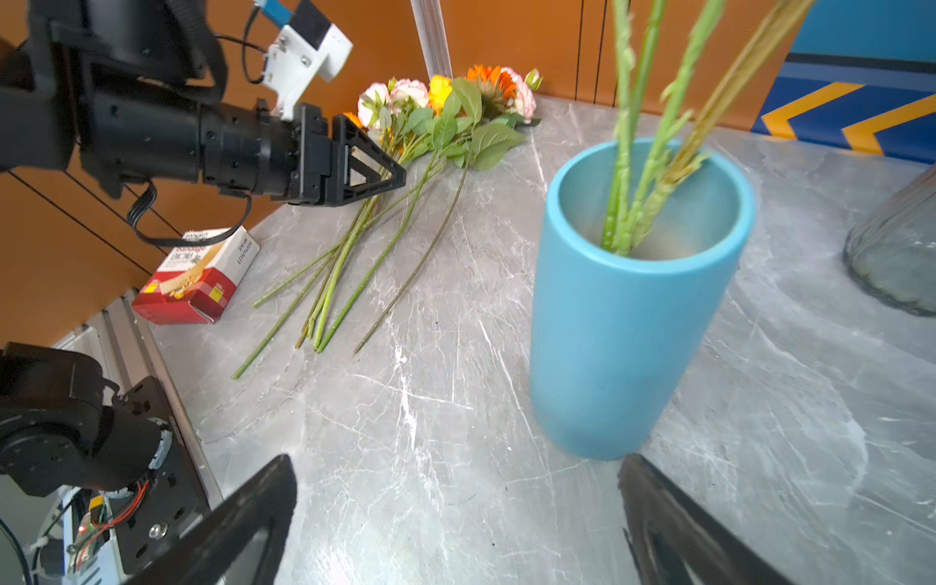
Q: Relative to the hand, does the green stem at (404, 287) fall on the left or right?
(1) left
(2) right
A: (1)
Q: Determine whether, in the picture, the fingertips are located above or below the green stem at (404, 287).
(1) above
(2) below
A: (2)
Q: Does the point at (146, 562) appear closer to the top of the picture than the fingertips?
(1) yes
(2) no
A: (2)
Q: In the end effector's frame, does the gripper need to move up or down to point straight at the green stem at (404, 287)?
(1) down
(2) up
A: (1)
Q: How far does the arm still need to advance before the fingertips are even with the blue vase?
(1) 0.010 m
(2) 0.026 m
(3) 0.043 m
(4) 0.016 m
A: (3)
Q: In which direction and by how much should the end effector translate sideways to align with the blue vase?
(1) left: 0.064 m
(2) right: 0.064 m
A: (2)
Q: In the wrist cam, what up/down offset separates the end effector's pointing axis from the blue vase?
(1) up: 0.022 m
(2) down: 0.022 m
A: (1)
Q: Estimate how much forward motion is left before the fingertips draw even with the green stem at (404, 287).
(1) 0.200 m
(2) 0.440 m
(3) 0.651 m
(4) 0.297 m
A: (4)
